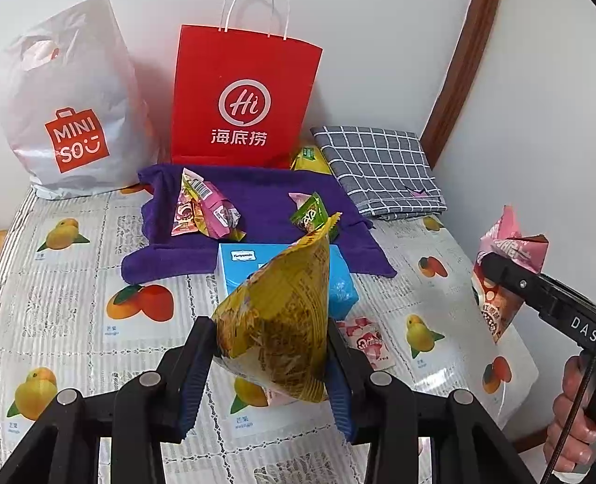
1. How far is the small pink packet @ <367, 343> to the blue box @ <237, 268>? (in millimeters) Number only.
179
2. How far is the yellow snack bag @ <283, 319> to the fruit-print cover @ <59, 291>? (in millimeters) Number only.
335
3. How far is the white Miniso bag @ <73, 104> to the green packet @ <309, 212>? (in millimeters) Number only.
383
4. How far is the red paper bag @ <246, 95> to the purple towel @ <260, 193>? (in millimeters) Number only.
174
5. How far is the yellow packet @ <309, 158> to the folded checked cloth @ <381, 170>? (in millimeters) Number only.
182
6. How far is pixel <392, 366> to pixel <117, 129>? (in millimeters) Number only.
495
